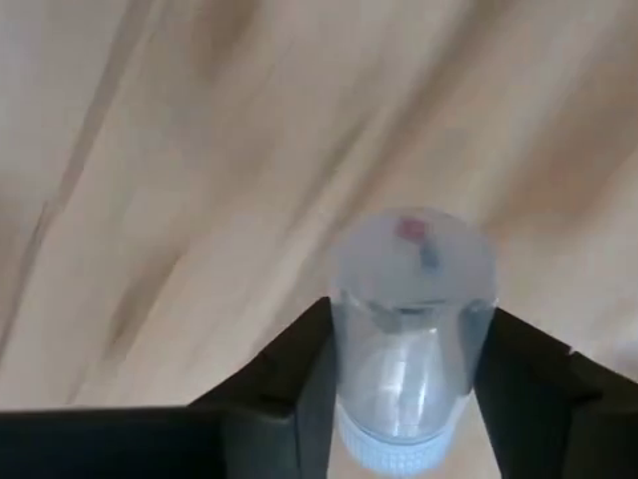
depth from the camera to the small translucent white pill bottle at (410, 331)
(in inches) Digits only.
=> 3.4
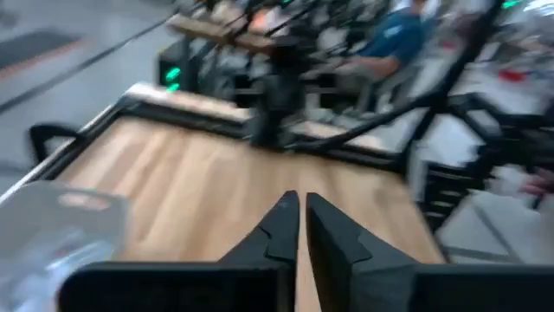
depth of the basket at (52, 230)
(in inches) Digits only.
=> 15.5
